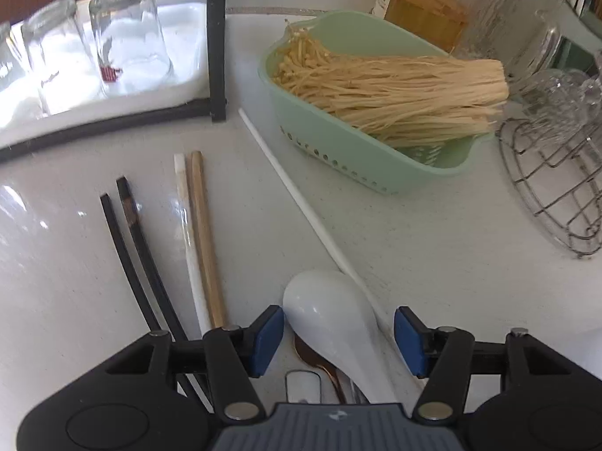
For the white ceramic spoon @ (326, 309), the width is 3.5 cm.
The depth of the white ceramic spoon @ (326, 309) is 16.4 cm.
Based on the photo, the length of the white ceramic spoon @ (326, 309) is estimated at 7.0 cm.
